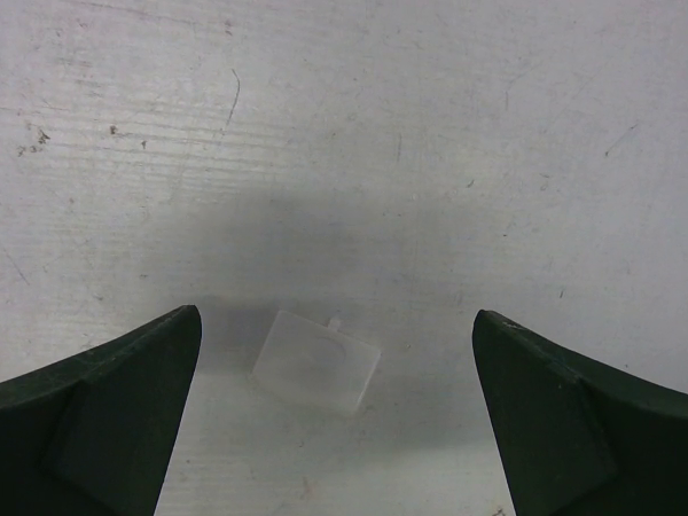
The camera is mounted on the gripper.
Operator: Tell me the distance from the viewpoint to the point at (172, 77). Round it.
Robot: 7 inches.
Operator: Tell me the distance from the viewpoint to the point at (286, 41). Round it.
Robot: 7 inches.
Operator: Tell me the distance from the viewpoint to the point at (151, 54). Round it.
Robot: 6 inches.
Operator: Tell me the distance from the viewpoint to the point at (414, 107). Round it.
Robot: 7 inches.
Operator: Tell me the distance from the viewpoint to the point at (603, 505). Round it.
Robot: 3 inches.
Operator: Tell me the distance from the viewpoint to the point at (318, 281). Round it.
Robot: 7 inches.
